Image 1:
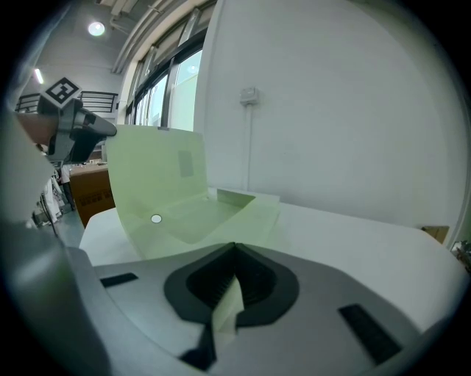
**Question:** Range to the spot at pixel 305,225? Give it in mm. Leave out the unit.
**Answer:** 272

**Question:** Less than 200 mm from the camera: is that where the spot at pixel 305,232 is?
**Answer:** No.

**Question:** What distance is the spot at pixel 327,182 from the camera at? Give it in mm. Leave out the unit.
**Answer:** 391

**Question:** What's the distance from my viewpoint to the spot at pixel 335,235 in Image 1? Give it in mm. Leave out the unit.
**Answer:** 215

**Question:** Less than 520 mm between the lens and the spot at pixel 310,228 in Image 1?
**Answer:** Yes.

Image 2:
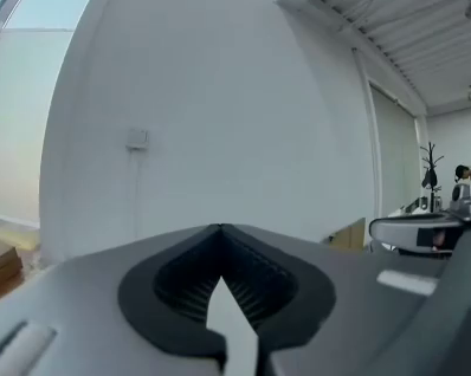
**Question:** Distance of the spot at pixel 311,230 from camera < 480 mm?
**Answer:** No.

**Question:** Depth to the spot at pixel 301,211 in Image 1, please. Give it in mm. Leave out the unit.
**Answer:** 357

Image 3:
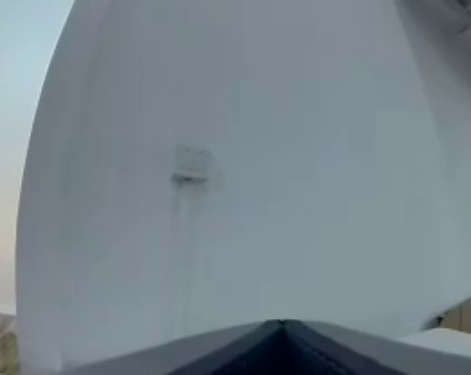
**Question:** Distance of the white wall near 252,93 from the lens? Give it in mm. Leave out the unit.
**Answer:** 754

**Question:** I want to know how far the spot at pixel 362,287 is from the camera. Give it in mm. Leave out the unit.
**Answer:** 828

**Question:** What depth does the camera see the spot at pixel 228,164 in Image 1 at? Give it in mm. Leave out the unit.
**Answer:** 592

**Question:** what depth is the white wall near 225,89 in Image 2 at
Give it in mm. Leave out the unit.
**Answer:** 759

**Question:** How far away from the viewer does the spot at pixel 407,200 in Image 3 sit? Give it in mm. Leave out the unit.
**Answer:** 956

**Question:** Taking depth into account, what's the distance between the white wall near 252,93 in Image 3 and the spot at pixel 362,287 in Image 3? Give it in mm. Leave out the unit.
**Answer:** 733

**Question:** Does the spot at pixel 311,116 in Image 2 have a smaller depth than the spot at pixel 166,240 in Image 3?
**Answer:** No.

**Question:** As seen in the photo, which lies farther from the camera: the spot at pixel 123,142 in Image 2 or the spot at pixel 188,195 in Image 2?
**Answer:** spot at pixel 188,195 in Image 2

